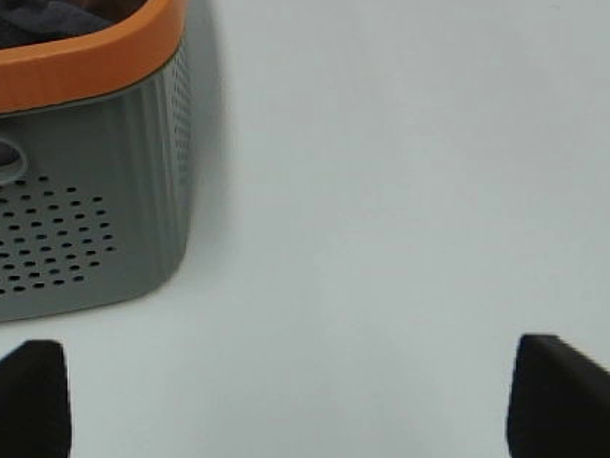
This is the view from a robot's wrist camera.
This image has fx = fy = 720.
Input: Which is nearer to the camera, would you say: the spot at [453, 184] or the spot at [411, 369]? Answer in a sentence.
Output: When the spot at [453, 184] and the spot at [411, 369] are compared by distance to the camera, the closer is the spot at [411, 369].
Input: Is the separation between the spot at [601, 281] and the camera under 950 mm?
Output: yes
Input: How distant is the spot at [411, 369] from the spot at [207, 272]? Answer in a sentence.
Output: The direct distance between the spot at [207, 272] and the spot at [411, 369] works out to 137 mm.
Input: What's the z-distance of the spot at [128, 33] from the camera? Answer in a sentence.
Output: The spot at [128, 33] has a depth from the camera of 285 mm.
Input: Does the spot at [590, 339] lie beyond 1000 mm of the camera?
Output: no
